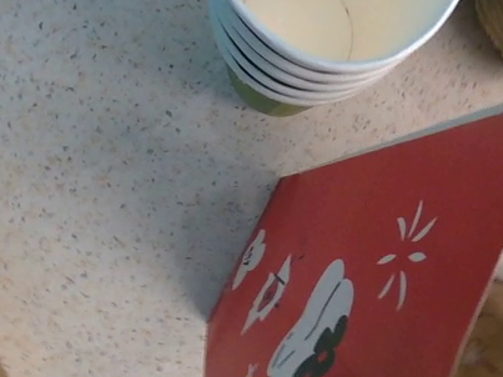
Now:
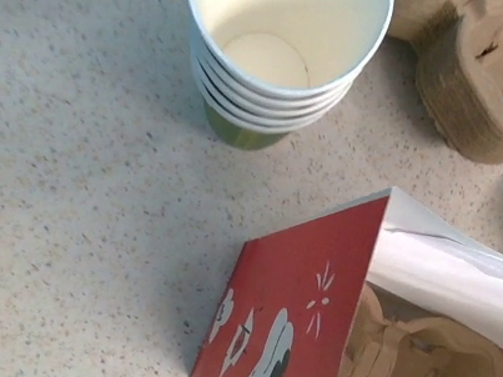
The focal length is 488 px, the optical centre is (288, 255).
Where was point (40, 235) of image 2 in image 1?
[68, 244]
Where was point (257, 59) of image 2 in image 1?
[287, 8]
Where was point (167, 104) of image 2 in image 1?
[183, 73]
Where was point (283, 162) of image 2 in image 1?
[324, 123]
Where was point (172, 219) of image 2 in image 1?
[209, 206]
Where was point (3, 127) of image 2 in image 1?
[4, 129]
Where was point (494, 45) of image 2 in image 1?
out of view
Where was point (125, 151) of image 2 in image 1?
[144, 136]
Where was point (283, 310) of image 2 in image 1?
moved
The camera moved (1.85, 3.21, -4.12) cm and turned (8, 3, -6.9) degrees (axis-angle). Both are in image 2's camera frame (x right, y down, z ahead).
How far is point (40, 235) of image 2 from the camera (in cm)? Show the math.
Match in image 1: (68, 244)
Lens distortion: small
Corrected for the turn = (68, 244) rotated by (-8, -3, 6.9) degrees = (35, 284)
Disparity in y = 284 - 235 = 49 px
Pixels from centre = 284 - 255 = 29 px
Depth = (focal length * move down - pixels from centre * move ahead) / disparity = (488 * 3.21 - 29 * (-4.12)) / 49 = (1566.48 - (-119.48)) / 49 = 1685.96 / 49 = 34.4 cm
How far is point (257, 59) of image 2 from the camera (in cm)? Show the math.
Match in image 1: (287, 8)
Lens distortion: small
Corrected for the turn = (287, 8) rotated by (-8, -3, 6.9) degrees = (286, 88)
Disparity in x = 286 - 257 = 29 px
Pixels from centre = 286 - 288 = -2 px
Depth = (focal length * move right - pixels from centre * move ahead) / disparity = (488 * 1.85 - (-2) * (-4.12)) / 29 = (902.8 - 8.24) / 29 = 894.56 / 29 = 30.8 cm
